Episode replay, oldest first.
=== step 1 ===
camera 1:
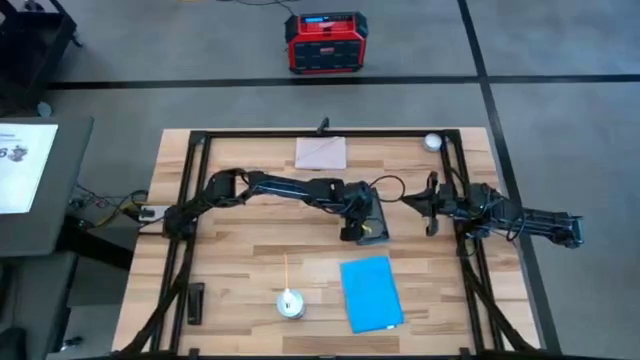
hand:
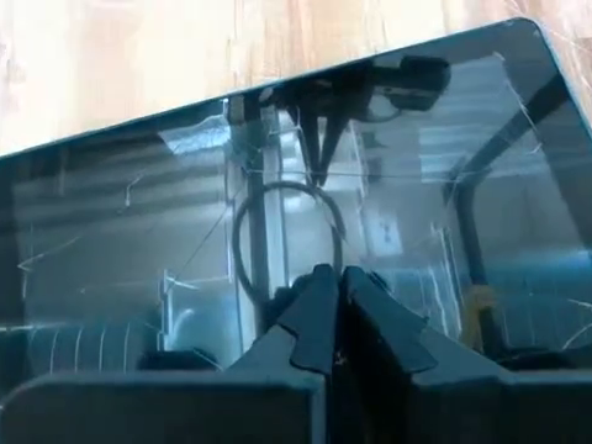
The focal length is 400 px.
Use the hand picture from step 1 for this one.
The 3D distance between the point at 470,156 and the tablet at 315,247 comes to 5.9 cm.
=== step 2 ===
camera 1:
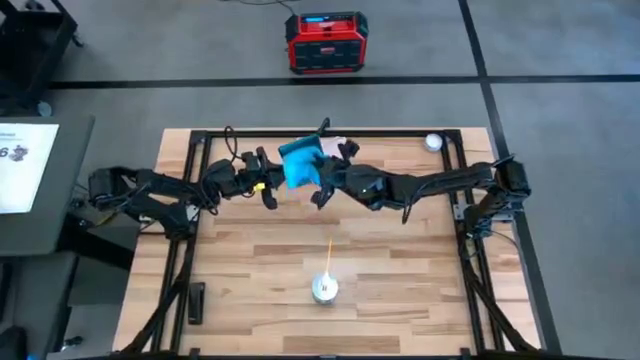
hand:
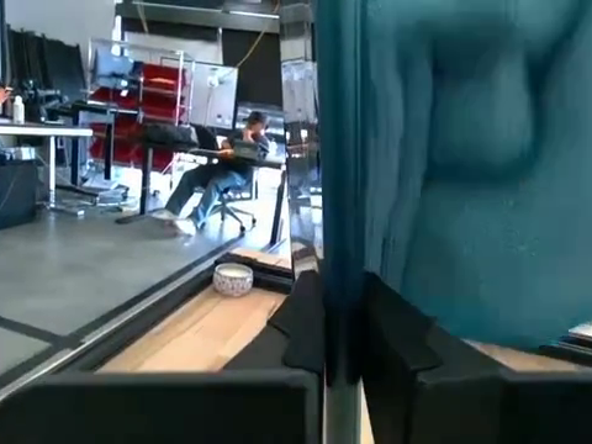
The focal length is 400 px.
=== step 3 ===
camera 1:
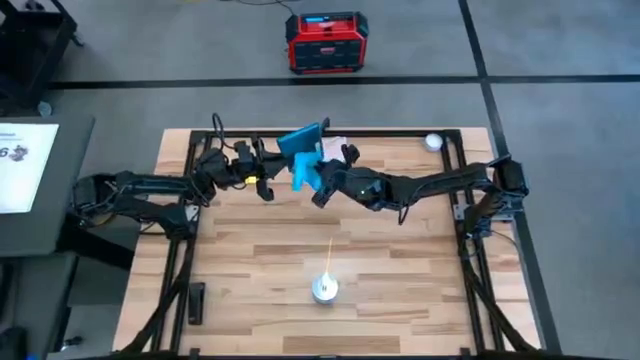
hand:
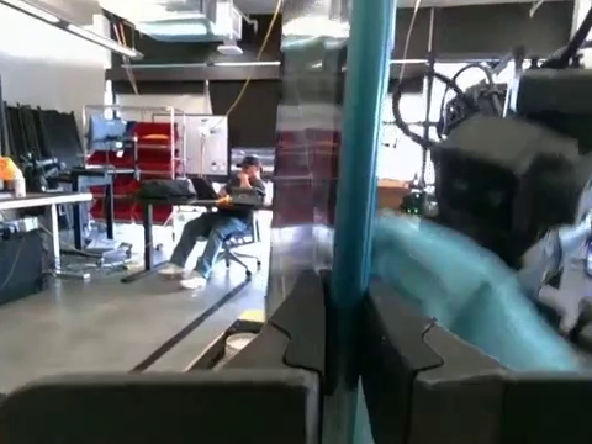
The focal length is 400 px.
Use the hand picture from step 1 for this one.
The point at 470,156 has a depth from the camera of 12.8 cm.
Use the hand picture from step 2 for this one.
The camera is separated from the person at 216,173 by 353.5 cm.
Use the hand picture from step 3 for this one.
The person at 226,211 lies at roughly 360.9 cm from the camera.
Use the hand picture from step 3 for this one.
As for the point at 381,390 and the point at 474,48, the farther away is the point at 474,48.
